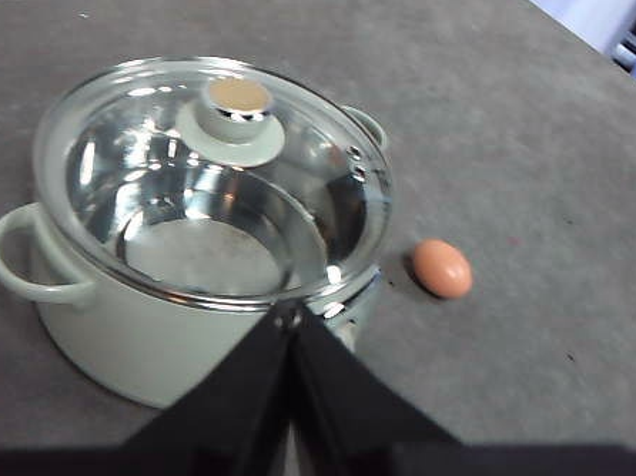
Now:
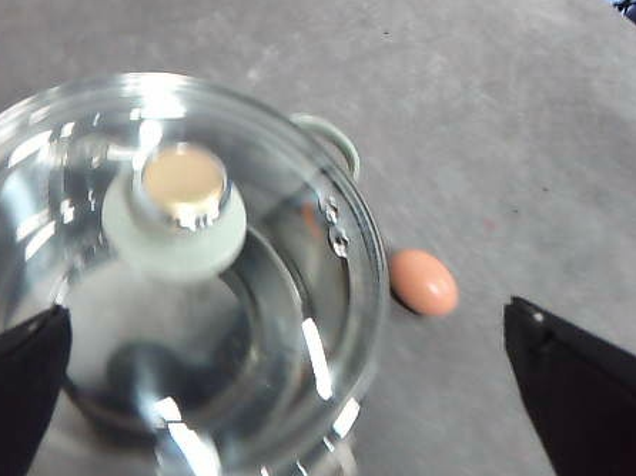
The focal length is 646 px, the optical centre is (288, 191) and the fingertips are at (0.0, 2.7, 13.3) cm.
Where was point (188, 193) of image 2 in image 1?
[240, 107]
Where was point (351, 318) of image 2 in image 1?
[364, 236]
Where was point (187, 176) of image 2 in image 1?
[241, 95]
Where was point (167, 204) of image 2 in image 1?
[224, 106]
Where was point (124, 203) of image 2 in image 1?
[195, 115]
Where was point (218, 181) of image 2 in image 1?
[264, 100]
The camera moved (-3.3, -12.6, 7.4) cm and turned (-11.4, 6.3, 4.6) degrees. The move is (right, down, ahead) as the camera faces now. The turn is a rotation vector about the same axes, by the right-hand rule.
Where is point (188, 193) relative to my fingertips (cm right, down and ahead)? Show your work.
Same point in image 1: (240, 107)
Lens distortion: small
With the camera's turn undone = (240, 107) rotated by (11.4, -6.3, -4.6) degrees = (151, -24)
Disparity in y = -24 - 193 = -217 px
Pixels from centre = -24 - 191 = -215 px
Depth = (focal length × move down - pixels from centre × move ahead) / disparity = (646 × (-12.6) - (-215) × 7.4) / (-217) = (-8139.6 - (-1591)) / (-217) = -6548.6 / (-217) = 30.2 cm
Right of the camera = (x - centre x) × depth / focal length = (188 - 288) × 30.2 / 646 = -4.7 cm
Down from the camera = (y - centre y) × depth / focal length = (193 - 191) × 30.2 / 646 = 0.1 cm
From the fingertips = (right, down, depth) - fingertips = (-4.7, 0.1, 30.2) - (0.0, 2.7, 13.3) = (-4.7, -2.6, 16.9) cm
Between the fingers? no
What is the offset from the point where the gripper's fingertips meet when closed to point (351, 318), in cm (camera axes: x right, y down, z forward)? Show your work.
Same point in image 1: (364, 236)
Lens distortion: small
With the camera's turn undone = (364, 236) rotated by (11.4, -6.3, -4.6) degrees = (291, 104)
Disparity in y = 104 - 318 = -214 px
Pixels from centre = 104 - 191 = -87 px
Depth = (focal length × move down - pixels from centre × move ahead) / disparity = (646 × (-12.6) - (-87) × 7.4) / (-214) = (-8139.6 - (-643.8)) / (-214) = -7495.8 / (-214) = 35.0 cm
Right of the camera = (x - centre x) × depth / focal length = (351 - 288) × 35.0 / 646 = 3.4 cm
Down from the camera = (y - centre y) × depth / focal length = (318 - 191) × 35.0 / 646 = 6.9 cm
From the fingertips = (right, down, depth) - fingertips = (3.4, 6.9, 35.0) - (0.0, 2.7, 13.3) = (3.4, 4.2, 21.7) cm
Between the fingers? no
